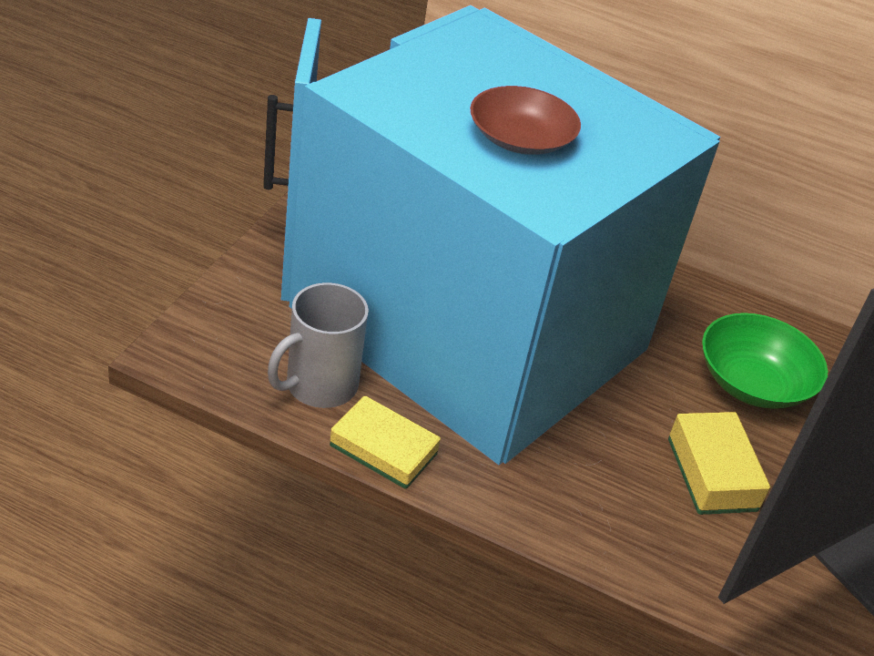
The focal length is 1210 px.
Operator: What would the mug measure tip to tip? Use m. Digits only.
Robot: 0.13
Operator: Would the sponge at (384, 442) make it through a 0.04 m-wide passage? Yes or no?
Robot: no
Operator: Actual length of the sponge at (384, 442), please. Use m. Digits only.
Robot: 0.10
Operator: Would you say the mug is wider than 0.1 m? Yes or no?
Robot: no
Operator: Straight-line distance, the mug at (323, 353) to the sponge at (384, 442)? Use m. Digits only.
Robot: 0.11
